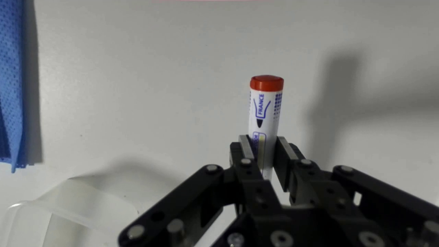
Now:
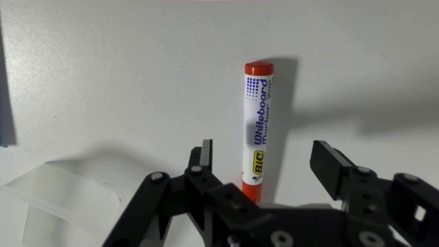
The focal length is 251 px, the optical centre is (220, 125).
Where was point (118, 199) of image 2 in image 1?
[136, 211]
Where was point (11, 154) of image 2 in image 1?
[37, 172]
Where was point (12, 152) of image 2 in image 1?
[38, 169]
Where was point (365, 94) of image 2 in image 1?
[359, 108]
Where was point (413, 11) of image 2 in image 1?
[394, 37]
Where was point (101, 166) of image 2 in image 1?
[121, 180]
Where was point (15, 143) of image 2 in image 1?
[41, 161]
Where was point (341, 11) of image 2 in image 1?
[334, 38]
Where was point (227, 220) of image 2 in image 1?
on the gripper
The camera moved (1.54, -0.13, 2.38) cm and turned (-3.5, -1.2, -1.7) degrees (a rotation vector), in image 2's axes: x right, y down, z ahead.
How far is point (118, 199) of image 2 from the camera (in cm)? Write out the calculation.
Match in image 1: (136, 211)
Lens distortion: small
Corrected for the turn = (136, 211) rotated by (3.5, 1.2, 1.7) degrees = (141, 191)
Shift in x = 141 - 118 = 23 px
Pixels from centre = 141 - 220 = -79 px
Depth = (focal length * move right - pixels from centre * move ahead) / shift = (251 * 1.54 - (-79) * 2.38) / 23 = (386.54 - (-188.02)) / 23 = 574.56 / 23 = 25.0 cm
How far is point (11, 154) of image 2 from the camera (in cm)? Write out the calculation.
Match in image 1: (37, 172)
Lens distortion: small
Corrected for the turn = (37, 172) rotated by (3.5, 1.2, 1.7) degrees = (45, 150)
Shift in x = 45 - 11 = 34 px
Pixels from centre = 45 - 220 = -175 px
Depth = (focal length * move right - pixels from centre * move ahead) / shift = (251 * 1.54 - (-175) * 2.38) / 34 = (386.54 - (-416.5)) / 34 = 803.04 / 34 = 23.6 cm
